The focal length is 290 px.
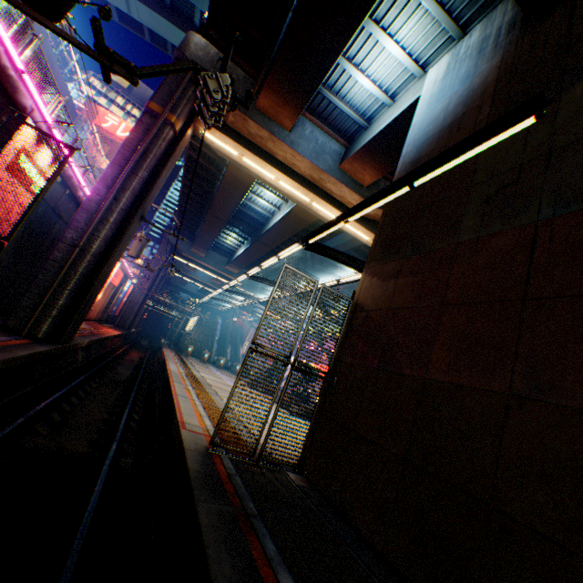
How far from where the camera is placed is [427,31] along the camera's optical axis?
35.7 feet

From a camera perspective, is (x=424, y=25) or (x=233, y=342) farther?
(x=233, y=342)

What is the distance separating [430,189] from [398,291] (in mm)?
3128

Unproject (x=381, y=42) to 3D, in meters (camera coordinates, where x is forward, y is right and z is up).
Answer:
(11.40, 3.51, 9.74)

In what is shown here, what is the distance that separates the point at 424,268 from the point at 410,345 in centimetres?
193

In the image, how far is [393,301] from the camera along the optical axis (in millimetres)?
7324

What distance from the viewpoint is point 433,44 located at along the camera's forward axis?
440 inches

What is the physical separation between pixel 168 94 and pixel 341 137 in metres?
9.09

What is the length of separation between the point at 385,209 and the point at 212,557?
31.1ft

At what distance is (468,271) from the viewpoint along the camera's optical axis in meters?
5.76

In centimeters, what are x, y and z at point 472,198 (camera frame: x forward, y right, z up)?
(655, 407, 210)

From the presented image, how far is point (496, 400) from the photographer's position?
14.2ft

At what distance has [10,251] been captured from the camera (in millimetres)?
10602

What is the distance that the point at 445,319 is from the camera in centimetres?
573

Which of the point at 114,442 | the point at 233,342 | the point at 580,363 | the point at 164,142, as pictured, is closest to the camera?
the point at 580,363

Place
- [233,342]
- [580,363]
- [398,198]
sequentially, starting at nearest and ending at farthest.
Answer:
[580,363] < [398,198] < [233,342]

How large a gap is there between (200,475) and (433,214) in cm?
777

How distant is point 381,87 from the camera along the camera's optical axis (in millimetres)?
13344

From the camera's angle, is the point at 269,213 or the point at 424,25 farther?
the point at 269,213

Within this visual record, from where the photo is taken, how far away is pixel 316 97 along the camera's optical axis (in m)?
14.9

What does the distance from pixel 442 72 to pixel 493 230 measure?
8466mm

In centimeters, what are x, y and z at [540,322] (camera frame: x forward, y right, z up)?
(428, 366, -46)

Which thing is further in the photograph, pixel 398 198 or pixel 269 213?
pixel 269 213
